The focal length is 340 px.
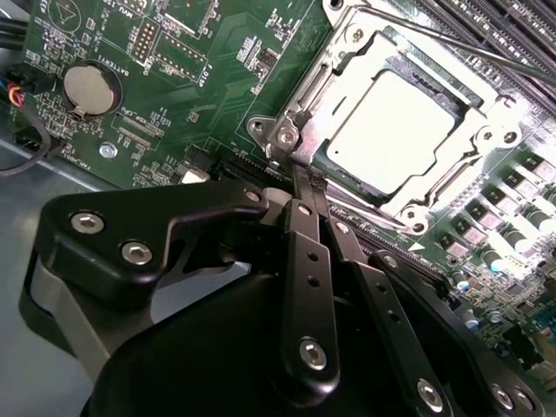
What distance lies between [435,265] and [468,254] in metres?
0.017

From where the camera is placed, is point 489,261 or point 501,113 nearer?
point 501,113

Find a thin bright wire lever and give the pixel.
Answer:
(452, 39)

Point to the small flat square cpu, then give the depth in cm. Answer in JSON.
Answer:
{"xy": [401, 132], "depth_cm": 14.1}

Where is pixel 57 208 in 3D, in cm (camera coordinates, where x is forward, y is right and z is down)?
(7.2, -4.6, 0.0)

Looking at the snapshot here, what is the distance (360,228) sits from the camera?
17.3cm

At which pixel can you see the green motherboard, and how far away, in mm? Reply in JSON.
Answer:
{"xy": [208, 78], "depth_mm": 140}

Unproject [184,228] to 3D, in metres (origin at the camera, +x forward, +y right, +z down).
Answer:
(0.089, -0.024, 0.006)

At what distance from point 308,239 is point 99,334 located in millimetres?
58

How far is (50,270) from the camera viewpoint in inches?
2.74

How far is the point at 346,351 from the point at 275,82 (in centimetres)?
10.6

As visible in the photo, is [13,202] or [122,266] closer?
[122,266]

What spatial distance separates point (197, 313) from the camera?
2.77 inches

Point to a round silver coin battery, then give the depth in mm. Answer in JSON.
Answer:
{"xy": [89, 89], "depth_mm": 138}

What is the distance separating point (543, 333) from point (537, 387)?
31 mm

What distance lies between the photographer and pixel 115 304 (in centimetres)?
6.9

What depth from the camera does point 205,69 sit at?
0.455ft

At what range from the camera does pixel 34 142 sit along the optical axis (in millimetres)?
149

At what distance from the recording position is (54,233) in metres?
0.066

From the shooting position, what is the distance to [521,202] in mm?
162

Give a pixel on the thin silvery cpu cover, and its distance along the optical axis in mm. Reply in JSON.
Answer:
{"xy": [486, 143], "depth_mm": 143}

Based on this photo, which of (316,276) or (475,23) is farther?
(475,23)
